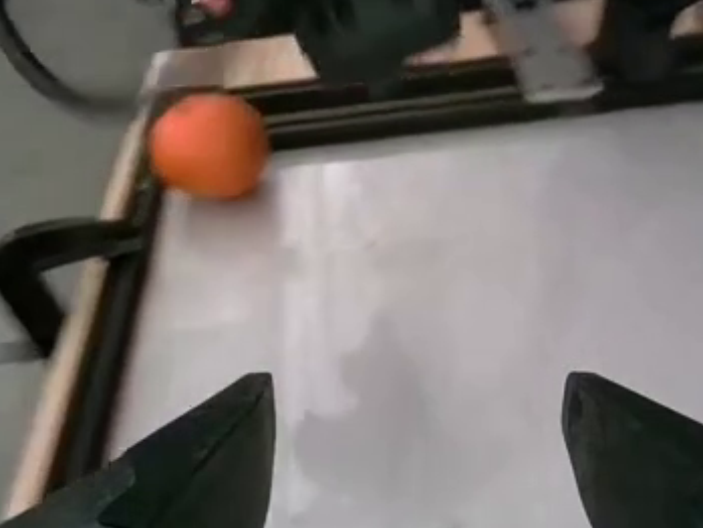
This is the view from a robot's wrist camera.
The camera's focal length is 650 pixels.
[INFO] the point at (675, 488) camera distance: 7.2 centimeters
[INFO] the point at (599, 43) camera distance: 49.9 centimeters
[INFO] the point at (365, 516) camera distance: 29.7 centimeters
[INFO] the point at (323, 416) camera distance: 33.8 centimeters
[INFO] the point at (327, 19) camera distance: 22.9 centimeters
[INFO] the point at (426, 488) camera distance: 30.4 centimeters
